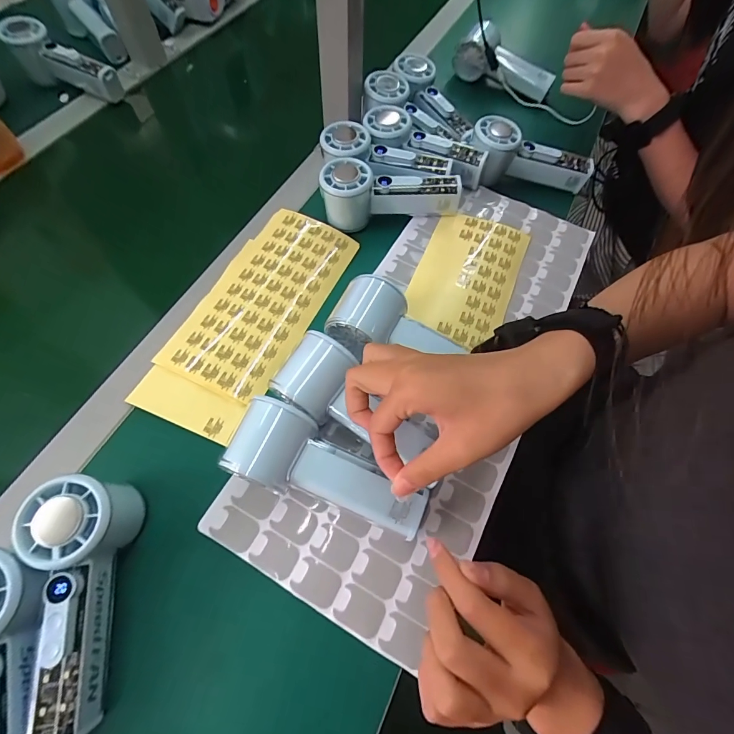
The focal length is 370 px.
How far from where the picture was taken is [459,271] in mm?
403

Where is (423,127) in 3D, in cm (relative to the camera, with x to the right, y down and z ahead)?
(7.1, -30.3, 46.9)

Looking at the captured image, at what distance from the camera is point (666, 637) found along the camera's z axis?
0.678 ft

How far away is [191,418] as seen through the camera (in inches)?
13.06

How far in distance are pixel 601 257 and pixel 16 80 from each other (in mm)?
964

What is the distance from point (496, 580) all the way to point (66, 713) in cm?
26.9

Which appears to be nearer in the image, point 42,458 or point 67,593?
point 67,593

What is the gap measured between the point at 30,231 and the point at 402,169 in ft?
1.75

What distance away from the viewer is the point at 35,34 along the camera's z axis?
49.4cm

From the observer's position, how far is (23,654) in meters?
0.24

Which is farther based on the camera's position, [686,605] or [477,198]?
[477,198]

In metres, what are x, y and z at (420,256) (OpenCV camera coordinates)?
(0.060, -0.124, 0.417)

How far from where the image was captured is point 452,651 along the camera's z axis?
0.19 meters

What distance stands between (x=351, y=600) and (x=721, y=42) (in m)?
0.83

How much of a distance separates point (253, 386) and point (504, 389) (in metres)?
0.23

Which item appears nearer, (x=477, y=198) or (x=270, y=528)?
(x=270, y=528)

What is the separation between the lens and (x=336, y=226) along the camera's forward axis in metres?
0.43

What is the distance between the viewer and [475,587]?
0.695 feet

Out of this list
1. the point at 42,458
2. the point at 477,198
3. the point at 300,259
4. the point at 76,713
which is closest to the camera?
the point at 76,713

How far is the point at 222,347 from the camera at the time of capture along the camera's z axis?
1.163 ft

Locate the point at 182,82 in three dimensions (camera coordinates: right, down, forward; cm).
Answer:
(-30.9, -47.6, 62.3)

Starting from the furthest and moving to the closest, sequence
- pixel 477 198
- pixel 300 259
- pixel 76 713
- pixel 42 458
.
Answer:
pixel 477 198 → pixel 300 259 → pixel 42 458 → pixel 76 713

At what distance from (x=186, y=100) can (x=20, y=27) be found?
0.21 m
